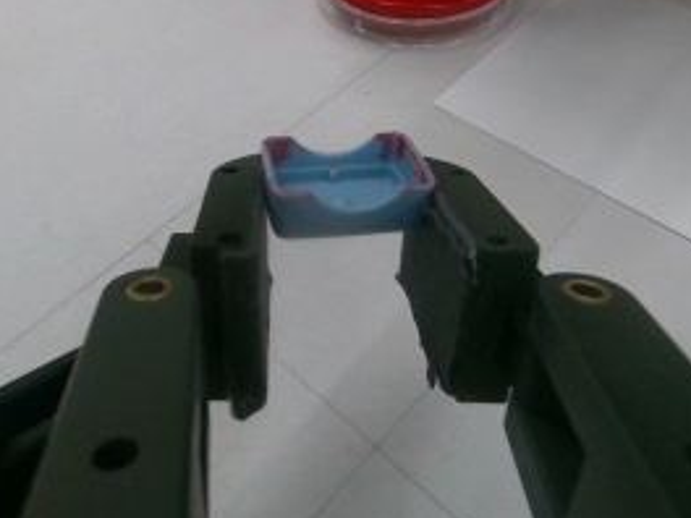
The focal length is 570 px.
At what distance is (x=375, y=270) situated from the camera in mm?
164

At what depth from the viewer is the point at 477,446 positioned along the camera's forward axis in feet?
0.447

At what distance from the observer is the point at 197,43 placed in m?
0.226

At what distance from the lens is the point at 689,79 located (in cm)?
20.7

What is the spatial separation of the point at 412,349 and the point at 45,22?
215 millimetres

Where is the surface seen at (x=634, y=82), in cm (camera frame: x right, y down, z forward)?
(10.0, -6.2, 20.6)

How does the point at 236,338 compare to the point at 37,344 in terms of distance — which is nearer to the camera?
the point at 236,338

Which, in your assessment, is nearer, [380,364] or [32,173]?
[380,364]

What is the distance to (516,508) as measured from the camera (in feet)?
0.421

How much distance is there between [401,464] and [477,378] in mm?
52

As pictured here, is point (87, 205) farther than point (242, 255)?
Yes

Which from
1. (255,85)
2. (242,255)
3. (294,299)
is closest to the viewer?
(242,255)

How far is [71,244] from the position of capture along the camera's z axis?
17.0cm

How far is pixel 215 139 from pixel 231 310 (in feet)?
0.421

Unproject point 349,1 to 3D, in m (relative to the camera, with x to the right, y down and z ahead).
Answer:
(0.001, -0.098, 0.216)

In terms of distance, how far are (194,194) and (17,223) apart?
0.192 ft

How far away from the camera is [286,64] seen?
218mm

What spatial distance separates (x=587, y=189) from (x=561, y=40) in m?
0.074

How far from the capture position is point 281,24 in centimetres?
23.2

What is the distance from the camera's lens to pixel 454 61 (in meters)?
0.216

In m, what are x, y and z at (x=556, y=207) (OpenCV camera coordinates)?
(0.063, -0.015, 0.176)

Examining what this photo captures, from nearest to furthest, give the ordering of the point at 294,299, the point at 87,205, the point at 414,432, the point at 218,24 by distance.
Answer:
the point at 414,432 → the point at 294,299 → the point at 87,205 → the point at 218,24

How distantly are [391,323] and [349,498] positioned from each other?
1.83 inches
